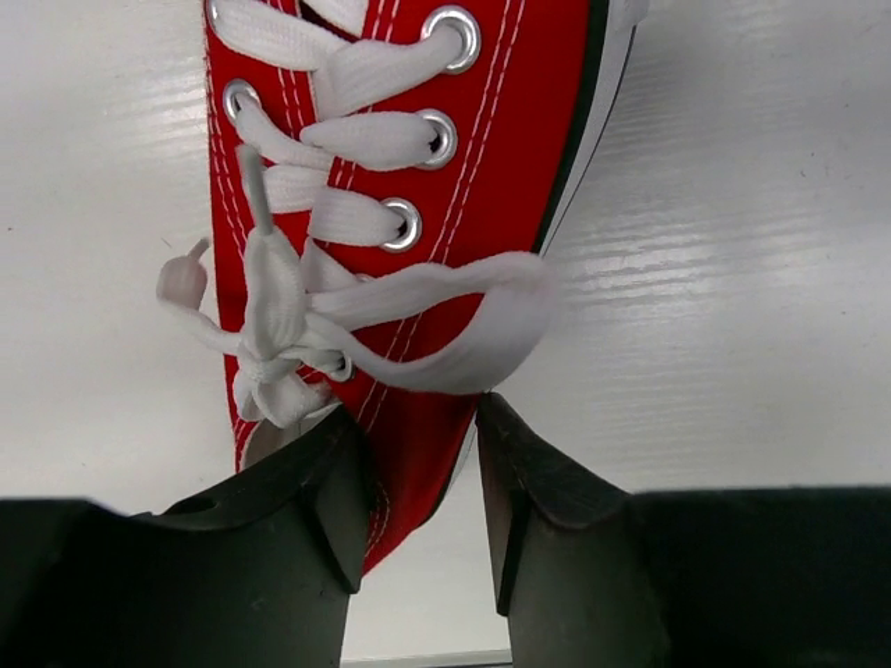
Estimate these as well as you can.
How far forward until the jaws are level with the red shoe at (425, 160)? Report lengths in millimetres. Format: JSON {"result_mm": 10}
